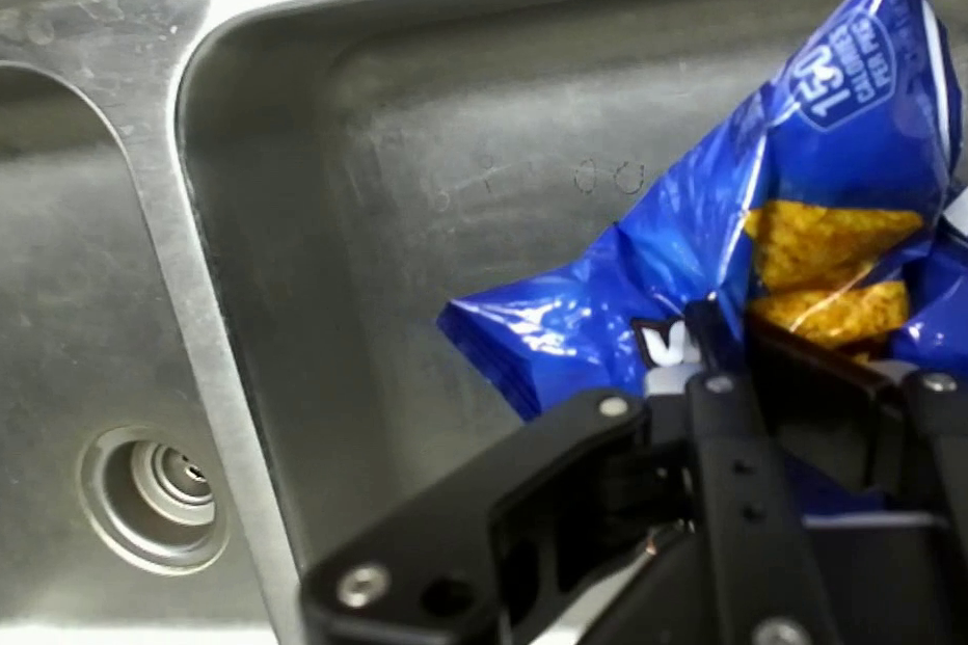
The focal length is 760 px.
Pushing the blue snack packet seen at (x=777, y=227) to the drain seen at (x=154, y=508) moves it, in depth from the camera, farther
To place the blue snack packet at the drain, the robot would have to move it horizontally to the left in the image.
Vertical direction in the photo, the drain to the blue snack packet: up.
